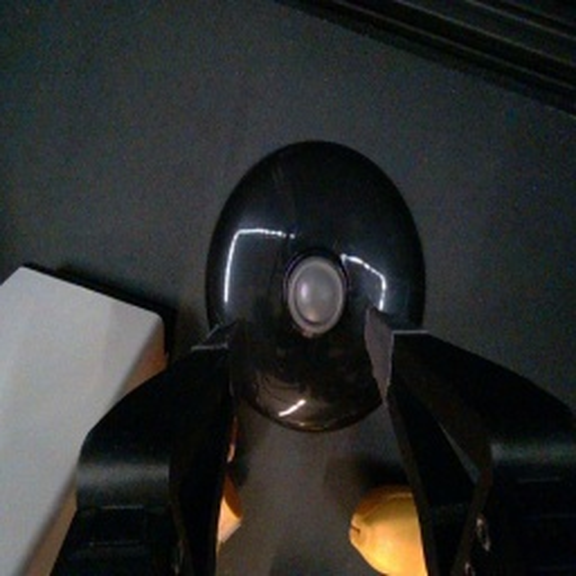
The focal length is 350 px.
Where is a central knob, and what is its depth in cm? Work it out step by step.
Location: (313, 289)
Edges: (284, 295), (345, 295)
Size in pixels = 345 - 284 = 61 px
Actual size ≈ 2.8 cm
Depth = focal length * actual size / size in pixels = 350 * 2.8 / 61 = 16.1 cm
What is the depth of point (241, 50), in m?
0.177
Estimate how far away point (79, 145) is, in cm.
18.3
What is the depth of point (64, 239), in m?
0.186
